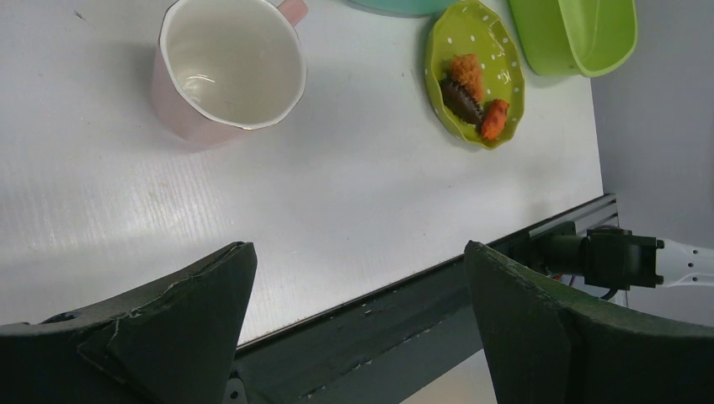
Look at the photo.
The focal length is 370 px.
relative to the green dotted plate seen at (x=469, y=31), is the mug seen at (x=229, y=79) left or right in the picture? left
relative to the camera, is the mug seen at (x=229, y=79) farther or closer than the green dotted plate seen at (x=469, y=31)? closer
